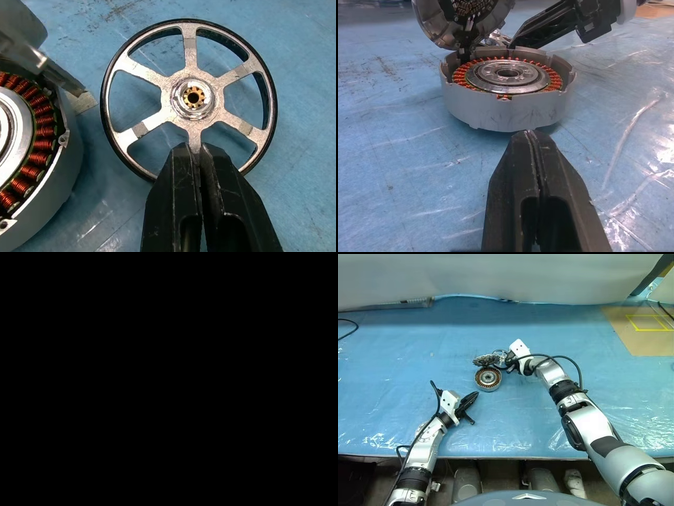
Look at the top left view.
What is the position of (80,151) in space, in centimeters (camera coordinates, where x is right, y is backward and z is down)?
(-4.1, -10.8, 1.2)

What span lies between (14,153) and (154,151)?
0.211ft

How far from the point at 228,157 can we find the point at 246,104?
7.1 cm

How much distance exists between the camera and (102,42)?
16.2 centimetres

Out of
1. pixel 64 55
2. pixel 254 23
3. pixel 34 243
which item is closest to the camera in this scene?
pixel 34 243

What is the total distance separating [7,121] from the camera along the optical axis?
0.326 feet

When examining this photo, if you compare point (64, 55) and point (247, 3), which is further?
point (247, 3)

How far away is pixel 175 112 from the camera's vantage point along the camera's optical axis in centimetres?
10.2

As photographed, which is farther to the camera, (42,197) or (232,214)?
(42,197)

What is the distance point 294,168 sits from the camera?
0.409 ft

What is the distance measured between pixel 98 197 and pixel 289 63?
0.151m

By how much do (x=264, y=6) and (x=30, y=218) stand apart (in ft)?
0.706

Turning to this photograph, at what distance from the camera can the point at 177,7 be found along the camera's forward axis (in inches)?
7.21

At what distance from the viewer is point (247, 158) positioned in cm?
12.6

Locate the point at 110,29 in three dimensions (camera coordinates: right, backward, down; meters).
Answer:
(-0.042, -0.168, -0.071)

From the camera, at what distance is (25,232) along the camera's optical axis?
0.283 ft

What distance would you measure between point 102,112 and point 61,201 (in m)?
0.042

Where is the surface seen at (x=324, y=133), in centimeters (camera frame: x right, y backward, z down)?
(9.2, -13.6, 0.5)

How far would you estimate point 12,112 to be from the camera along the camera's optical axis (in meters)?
0.102

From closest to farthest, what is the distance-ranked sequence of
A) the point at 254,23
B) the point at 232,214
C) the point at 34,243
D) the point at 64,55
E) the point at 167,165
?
the point at 232,214
the point at 167,165
the point at 34,243
the point at 64,55
the point at 254,23

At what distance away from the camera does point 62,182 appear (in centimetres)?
9.4

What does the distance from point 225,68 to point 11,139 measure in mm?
128
